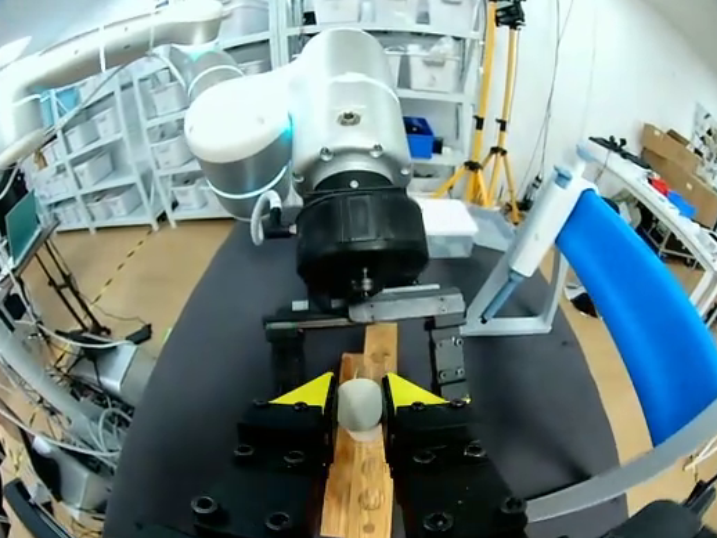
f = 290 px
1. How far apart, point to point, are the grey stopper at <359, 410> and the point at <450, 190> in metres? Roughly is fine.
2.1
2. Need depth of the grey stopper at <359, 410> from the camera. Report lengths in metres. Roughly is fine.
0.1
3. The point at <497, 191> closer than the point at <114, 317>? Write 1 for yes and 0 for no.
0
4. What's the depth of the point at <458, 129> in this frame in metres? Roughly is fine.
1.9
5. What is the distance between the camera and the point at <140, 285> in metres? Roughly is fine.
1.6
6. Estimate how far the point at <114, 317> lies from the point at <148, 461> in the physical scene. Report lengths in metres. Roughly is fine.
1.8
